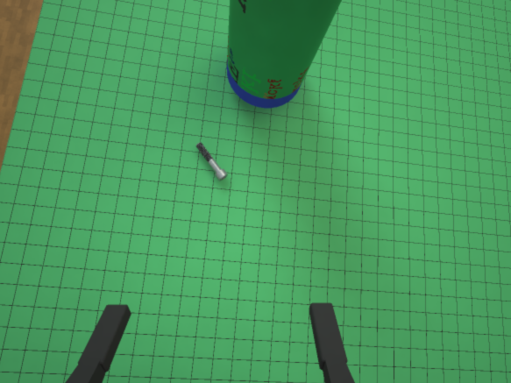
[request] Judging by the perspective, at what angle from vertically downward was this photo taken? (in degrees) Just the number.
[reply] 15
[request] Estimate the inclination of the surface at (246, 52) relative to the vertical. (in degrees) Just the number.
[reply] 0
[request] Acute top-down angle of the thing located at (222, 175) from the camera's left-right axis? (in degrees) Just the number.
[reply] 53
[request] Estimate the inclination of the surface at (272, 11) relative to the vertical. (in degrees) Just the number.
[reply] 0
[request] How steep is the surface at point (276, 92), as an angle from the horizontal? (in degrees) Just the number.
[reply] 90
